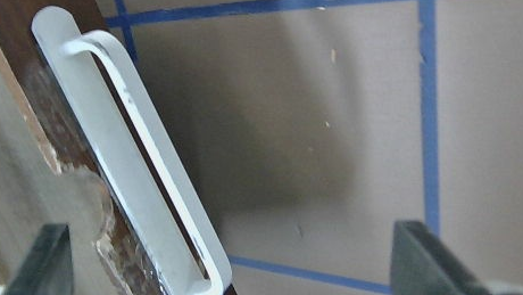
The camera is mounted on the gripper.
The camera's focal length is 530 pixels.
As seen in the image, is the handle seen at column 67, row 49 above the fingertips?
Yes.

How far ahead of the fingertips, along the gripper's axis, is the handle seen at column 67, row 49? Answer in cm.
Approx. 12.4 centimetres.

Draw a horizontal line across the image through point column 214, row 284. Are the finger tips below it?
No.

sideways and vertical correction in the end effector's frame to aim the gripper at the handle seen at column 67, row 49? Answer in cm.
Shift 7.8 centimetres left and 4.1 centimetres up.

